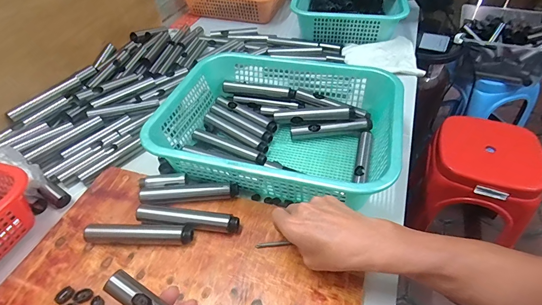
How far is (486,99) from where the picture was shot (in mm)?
1148

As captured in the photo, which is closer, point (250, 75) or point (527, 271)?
point (527, 271)

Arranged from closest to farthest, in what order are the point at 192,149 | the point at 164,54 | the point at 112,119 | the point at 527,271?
the point at 527,271 → the point at 192,149 → the point at 112,119 → the point at 164,54

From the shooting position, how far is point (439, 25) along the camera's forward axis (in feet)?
3.27

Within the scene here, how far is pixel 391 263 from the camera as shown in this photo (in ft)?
1.07

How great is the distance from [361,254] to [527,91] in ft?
3.68

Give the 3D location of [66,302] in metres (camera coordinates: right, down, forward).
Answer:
(-0.257, 0.188, 0.402)

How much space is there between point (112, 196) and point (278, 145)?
0.974 ft

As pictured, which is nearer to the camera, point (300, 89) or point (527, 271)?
point (527, 271)

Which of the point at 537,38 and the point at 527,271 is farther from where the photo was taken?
the point at 537,38

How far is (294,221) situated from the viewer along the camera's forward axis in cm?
37.0

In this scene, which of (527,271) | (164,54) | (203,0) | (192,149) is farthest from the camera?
(203,0)

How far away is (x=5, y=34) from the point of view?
1.982 feet

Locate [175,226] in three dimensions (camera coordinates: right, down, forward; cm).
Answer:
(-13.4, 10.4, 45.1)

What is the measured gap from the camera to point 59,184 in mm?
543

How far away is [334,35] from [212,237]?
62.8 cm

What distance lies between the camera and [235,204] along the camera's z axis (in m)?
0.50

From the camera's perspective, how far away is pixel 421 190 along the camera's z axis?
3.636 feet

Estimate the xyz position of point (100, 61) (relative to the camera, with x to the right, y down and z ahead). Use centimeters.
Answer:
(-40.6, -21.8, 76.4)

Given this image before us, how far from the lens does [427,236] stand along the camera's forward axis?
1.157 ft

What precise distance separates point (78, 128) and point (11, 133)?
115 millimetres

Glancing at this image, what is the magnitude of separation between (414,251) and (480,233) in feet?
3.58

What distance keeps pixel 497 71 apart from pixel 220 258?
1102 millimetres
